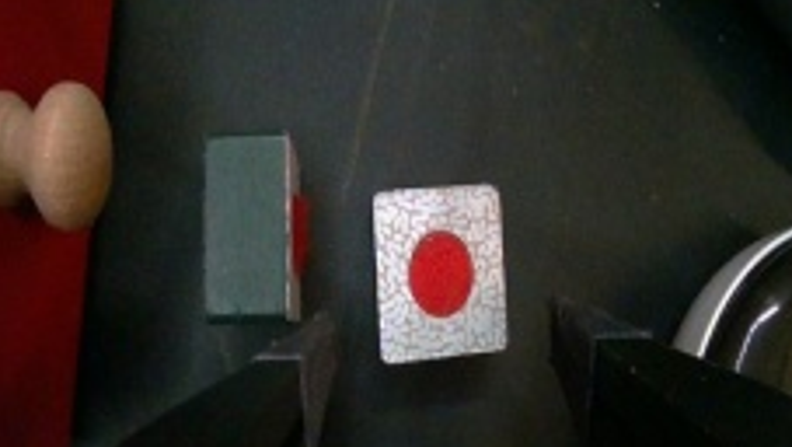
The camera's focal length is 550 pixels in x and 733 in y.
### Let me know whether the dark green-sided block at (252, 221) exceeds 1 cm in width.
yep

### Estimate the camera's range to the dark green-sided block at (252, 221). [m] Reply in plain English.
From where the picture was taken, the dark green-sided block at (252, 221) is about 0.143 m away.

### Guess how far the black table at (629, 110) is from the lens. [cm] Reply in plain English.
Along the camera's viewing axis, the black table at (629, 110) is 19.0 cm out.

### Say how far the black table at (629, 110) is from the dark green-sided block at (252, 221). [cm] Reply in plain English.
From the black table at (629, 110) to the dark green-sided block at (252, 221) it is 13.0 cm.

